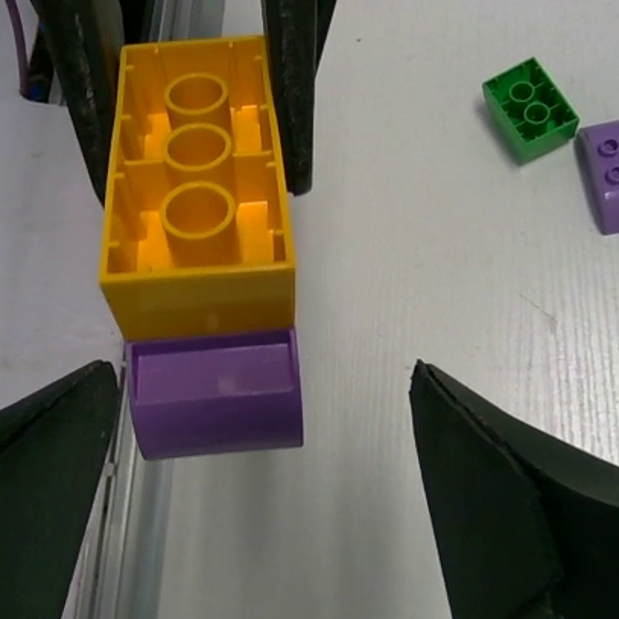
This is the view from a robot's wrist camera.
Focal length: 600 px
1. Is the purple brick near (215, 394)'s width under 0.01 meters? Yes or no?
No
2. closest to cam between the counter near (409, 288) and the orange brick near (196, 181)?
The orange brick sits closer.
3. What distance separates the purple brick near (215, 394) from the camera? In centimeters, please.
The depth is 10.7 centimeters.
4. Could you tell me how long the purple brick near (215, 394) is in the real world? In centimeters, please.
3.1 centimeters end to end.
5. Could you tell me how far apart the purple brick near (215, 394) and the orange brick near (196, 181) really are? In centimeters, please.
It's about 3.9 centimeters.
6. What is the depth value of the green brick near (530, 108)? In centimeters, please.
Close to 32.4 centimeters.
